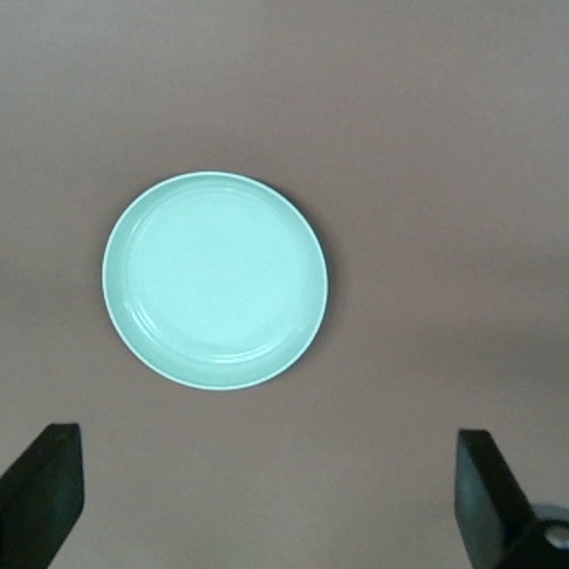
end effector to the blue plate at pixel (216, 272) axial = 0.412 metres.
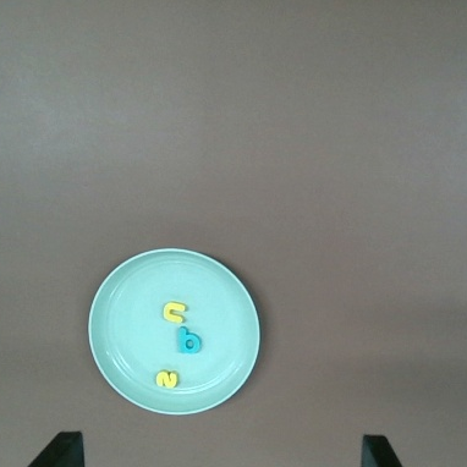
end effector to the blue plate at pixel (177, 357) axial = 0.400 metres.
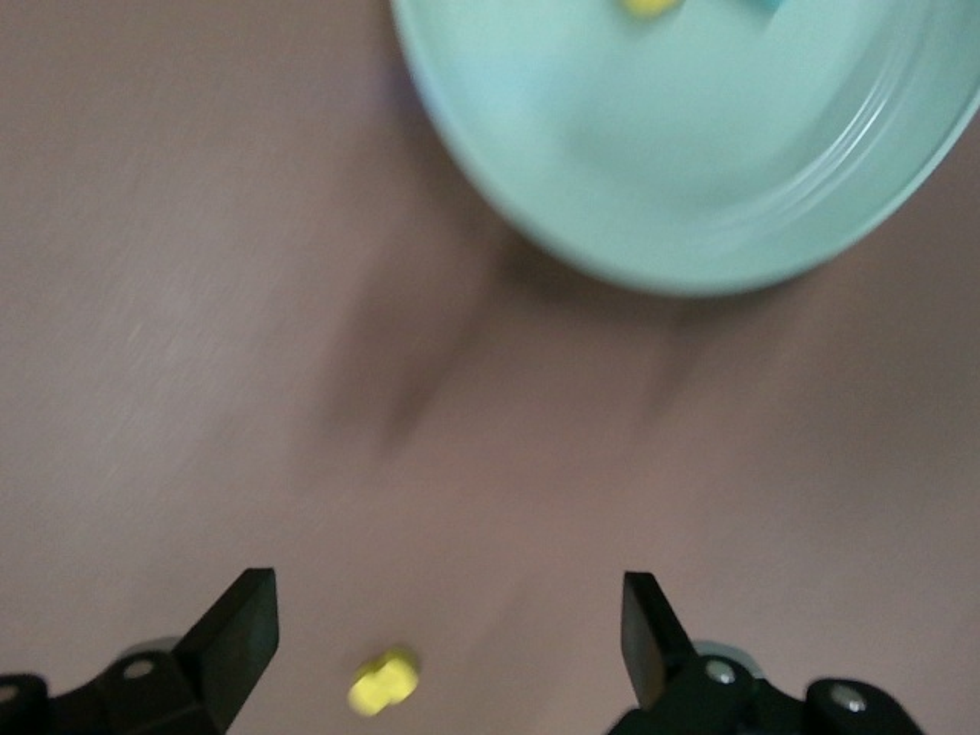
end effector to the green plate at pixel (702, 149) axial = 0.054 metres.
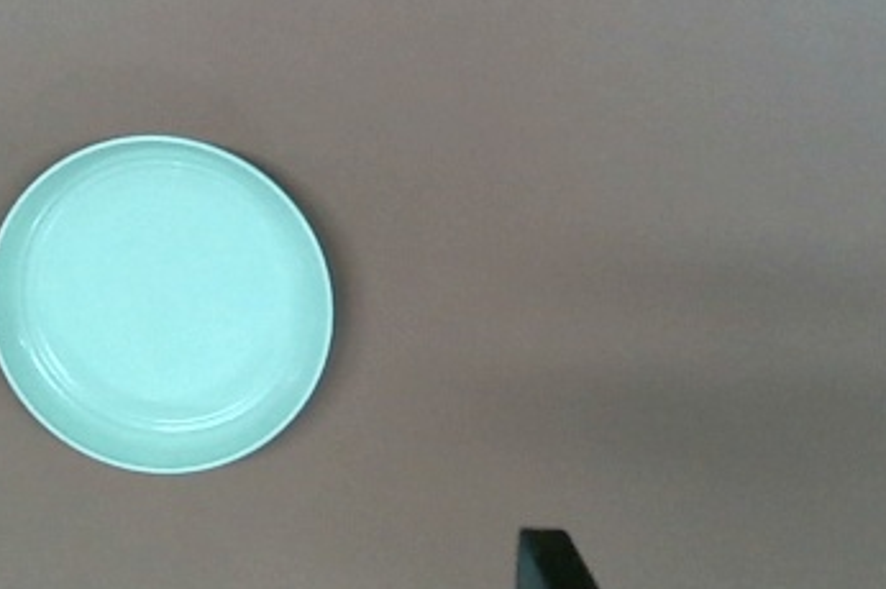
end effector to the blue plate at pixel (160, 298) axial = 0.415 metres.
